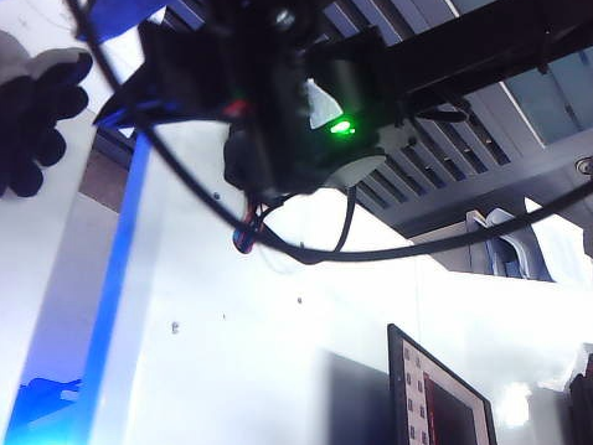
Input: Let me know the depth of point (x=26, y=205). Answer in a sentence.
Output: That's 30.1 centimeters.
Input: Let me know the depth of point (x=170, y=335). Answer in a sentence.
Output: That's 34.1 centimeters.
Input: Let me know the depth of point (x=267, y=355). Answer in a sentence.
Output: That's 39.8 centimeters.
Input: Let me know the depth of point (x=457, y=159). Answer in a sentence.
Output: That's 125.4 centimeters.
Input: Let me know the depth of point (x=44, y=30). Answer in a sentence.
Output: That's 34.5 centimeters.
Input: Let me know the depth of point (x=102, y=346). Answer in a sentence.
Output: That's 31.7 centimeters.
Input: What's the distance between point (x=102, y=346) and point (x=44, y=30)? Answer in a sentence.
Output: My estimate is 18.8 centimeters.
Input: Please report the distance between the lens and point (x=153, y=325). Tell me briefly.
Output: Roughly 33.4 centimeters.
